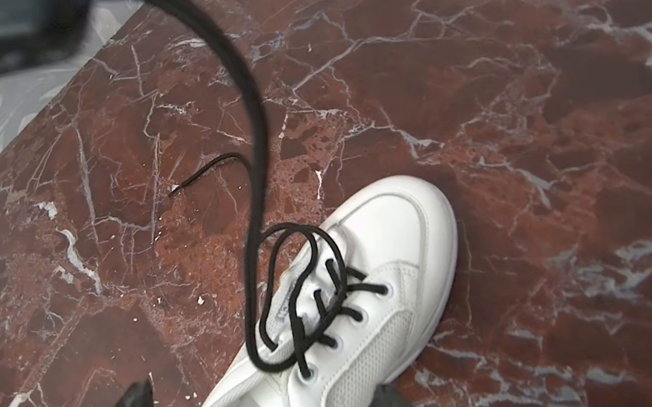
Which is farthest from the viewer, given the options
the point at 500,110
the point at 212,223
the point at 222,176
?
the point at 222,176

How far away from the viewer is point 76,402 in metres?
0.300

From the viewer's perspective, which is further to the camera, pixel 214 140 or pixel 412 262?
pixel 214 140

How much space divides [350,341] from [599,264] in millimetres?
152

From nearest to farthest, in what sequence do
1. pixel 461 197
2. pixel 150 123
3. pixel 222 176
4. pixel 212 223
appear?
pixel 461 197 → pixel 212 223 → pixel 222 176 → pixel 150 123

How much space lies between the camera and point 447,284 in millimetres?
247

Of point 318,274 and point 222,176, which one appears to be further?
point 222,176

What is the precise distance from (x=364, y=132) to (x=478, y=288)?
5.72 inches

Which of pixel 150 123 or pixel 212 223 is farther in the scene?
pixel 150 123

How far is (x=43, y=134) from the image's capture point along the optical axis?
1.710 feet

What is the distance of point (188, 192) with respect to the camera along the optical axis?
0.376 m

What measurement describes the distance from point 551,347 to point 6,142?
0.768 m

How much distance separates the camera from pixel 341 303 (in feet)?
0.708

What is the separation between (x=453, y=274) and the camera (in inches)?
10.05

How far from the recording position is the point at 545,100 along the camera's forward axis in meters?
0.315

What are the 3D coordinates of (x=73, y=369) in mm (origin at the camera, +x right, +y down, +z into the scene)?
(-217, 134, 316)

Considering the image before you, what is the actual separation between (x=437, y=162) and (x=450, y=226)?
74 millimetres

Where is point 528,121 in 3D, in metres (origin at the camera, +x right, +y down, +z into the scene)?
(0.141, -0.056, 0.310)

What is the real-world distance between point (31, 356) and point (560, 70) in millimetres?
498

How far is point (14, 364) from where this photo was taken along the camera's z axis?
0.336 metres

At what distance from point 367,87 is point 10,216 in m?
0.463

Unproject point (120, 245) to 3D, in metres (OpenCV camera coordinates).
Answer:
(-0.206, 0.040, 0.369)

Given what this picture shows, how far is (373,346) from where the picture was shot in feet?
0.683
